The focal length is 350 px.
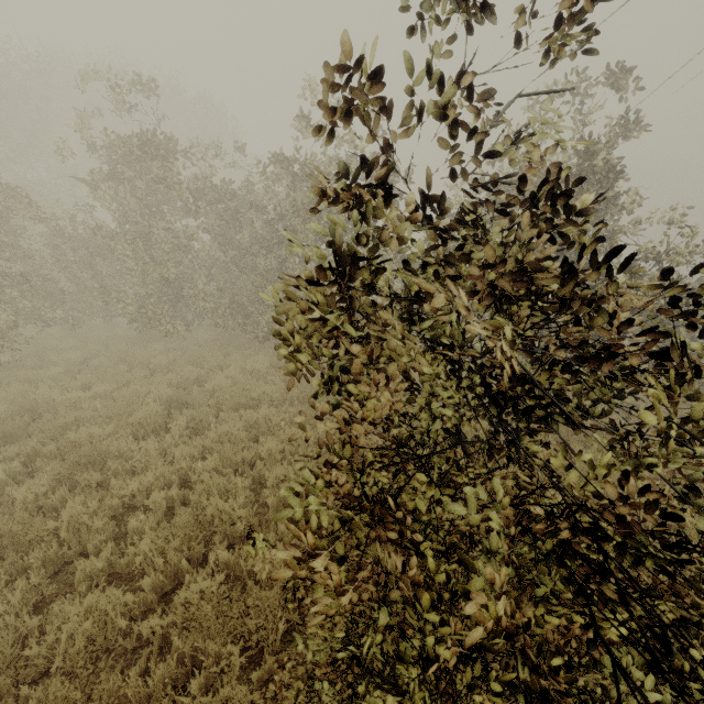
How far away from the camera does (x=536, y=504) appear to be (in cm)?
135

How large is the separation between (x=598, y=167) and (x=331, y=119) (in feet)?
23.5

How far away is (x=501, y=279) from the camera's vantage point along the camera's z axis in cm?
142

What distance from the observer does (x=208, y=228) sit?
36.8ft

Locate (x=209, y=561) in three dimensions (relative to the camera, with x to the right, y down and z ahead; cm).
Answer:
(-176, 259, 435)

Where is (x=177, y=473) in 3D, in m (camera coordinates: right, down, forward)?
(-2.92, 2.04, 5.90)

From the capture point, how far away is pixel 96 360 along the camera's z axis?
33.0 feet

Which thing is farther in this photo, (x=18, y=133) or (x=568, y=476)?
(x=18, y=133)

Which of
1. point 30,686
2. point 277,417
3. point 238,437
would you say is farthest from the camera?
point 277,417

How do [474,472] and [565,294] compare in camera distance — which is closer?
[565,294]

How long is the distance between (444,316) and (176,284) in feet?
40.5

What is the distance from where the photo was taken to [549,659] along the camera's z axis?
3.96 feet

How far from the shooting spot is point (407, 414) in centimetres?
241

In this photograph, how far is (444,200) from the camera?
140 centimetres

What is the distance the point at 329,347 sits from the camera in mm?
1779

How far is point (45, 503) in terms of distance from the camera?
195 inches

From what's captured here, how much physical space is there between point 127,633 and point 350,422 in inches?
150

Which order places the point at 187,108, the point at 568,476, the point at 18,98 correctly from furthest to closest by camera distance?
the point at 187,108 > the point at 18,98 > the point at 568,476

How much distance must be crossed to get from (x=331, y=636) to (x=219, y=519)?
3.76m

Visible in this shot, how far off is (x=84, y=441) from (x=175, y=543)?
10.5ft

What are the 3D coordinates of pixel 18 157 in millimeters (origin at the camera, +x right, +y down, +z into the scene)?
(-15605, -9075, 16453)

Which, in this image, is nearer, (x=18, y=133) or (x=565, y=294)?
(x=565, y=294)
